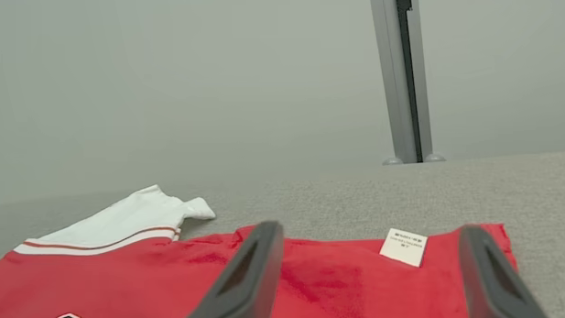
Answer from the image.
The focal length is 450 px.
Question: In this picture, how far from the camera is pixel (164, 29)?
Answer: roughly 78.1 cm

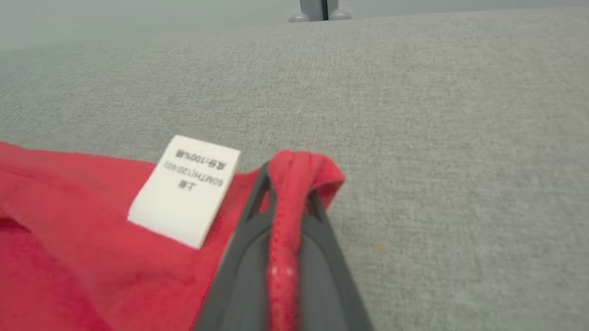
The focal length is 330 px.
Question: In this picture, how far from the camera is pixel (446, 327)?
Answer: roughly 10.5 cm

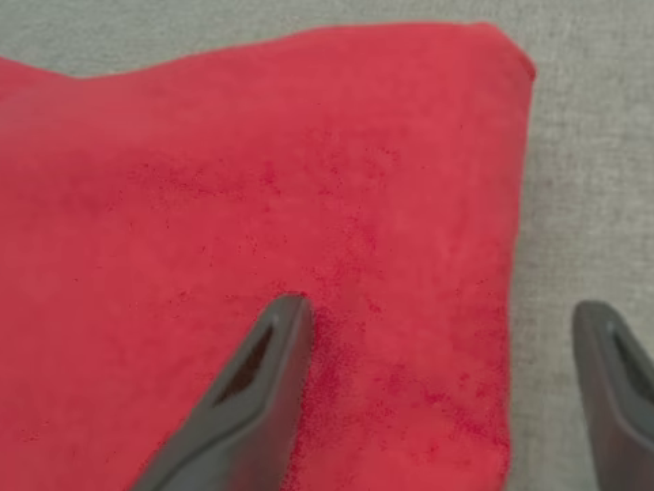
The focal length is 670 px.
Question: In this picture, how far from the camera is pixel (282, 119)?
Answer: roughly 12.4 cm

